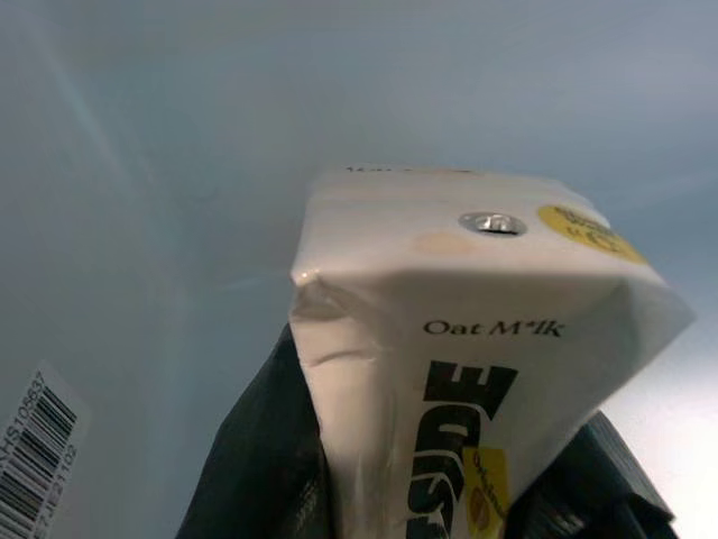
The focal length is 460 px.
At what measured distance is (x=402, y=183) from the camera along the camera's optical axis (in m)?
0.075

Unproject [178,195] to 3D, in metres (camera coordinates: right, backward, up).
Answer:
(-0.057, -0.139, 0.022)

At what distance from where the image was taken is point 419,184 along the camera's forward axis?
0.074 metres

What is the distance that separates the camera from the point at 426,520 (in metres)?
0.068

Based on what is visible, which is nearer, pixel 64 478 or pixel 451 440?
pixel 451 440

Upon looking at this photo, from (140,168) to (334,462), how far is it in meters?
0.102

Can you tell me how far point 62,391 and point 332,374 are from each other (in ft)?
0.234

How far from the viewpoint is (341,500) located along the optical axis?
0.064 m

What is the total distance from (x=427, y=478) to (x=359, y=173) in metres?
0.050

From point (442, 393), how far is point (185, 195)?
0.365 ft

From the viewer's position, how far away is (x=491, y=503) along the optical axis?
6.5cm

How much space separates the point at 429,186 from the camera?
2.87 inches

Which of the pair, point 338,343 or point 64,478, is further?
point 64,478

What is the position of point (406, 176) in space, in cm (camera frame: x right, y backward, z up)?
(0.8, -7.9, 1.6)

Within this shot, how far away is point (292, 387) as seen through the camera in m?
0.062

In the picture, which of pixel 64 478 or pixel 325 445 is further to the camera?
pixel 64 478

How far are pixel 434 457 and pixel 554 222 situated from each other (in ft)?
0.122

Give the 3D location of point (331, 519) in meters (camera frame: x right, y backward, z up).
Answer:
(-0.005, -0.065, -0.036)

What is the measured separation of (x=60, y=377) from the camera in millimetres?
94

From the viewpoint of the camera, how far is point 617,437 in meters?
0.066
